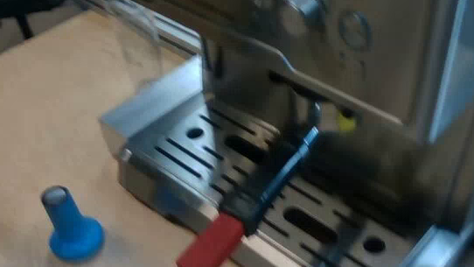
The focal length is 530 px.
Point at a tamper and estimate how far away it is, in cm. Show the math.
Location: (70, 224)
Endpoints: (68, 189), (81, 262)
Apparent span = √((81 - 68)² + (262 - 189)²) = 74 px
Physical span ≈ 7.4 cm
Distance = focal length · physical span / apparent span = 530 · 7.4 / 74 = 53.0 cm
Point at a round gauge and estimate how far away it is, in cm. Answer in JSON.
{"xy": [354, 29], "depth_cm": 27.0}
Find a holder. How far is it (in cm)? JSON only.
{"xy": [269, 185], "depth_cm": 36.3}
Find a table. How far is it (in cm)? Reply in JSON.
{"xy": [42, 97], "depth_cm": 69.0}
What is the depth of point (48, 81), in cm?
71.1
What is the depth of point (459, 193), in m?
0.442
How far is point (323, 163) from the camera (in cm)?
52.0
